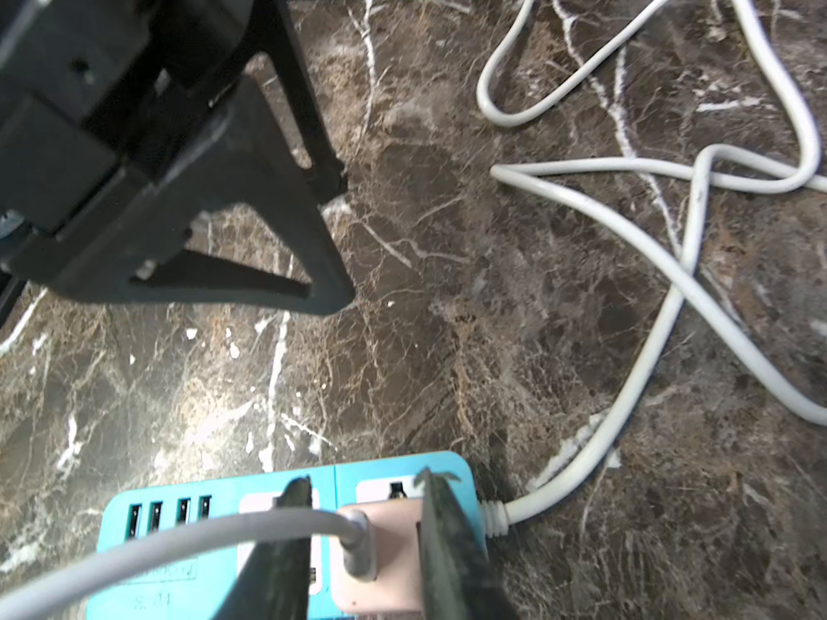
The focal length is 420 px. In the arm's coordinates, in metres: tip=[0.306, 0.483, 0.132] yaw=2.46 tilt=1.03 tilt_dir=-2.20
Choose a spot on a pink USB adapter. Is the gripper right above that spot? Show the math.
Pink USB adapter: at (388, 572)
Spot straight below the gripper: (370, 506)
Error right in the image ≈ 0.004 m
Error up in the image ≈ -0.015 m
Image right, in the arm's axes = (cos(yaw), sin(yaw)) = (cos(2.46), sin(2.46)) = (-0.777, 0.630)
Image up, in the arm's axes = (-sin(yaw), cos(yaw)) = (-0.630, -0.777)
Move = error right * image right + error up * image up = 0.004 * (-0.777, 0.630) + (-0.015) * (-0.630, -0.777) = (0.006, 0.014) m
New position = tip + move = (0.306, 0.483) + (0.006, 0.014) = (0.312, 0.497) m
Distance to move = sqrt(0.006^2 + 0.014^2) = 0.015 m
Lined up (within 0.02 m)? 0.015 < 0.02, so yes
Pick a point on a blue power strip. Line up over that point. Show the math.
Blue power strip: at (167, 510)
Spot straight below the gripper: (370, 506)
Error right in the image ≈ -0.090 m
Error up in the image ≈ 0.002 m
Image right, in the arm's axes = (cos(yaw), sin(yaw)) = (cos(2.46), sin(2.46)) = (-0.777, 0.630)
Image up, in the arm's axes = (-sin(yaw), cos(yaw)) = (-0.630, -0.777)
Move = error right * image right + error up * image up = -0.090 * (-0.777, 0.630) + 0.002 * (-0.630, -0.777) = (0.069, -0.058) m
New position = tip + move = (0.306, 0.483) + (0.069, -0.058) = (0.375, 0.425) m
Distance to move = sqrt(0.069^2 + (-0.058)^2) = 0.090 m
Lined up already (within 0.02 m)? 0.090 >= 0.02, so no
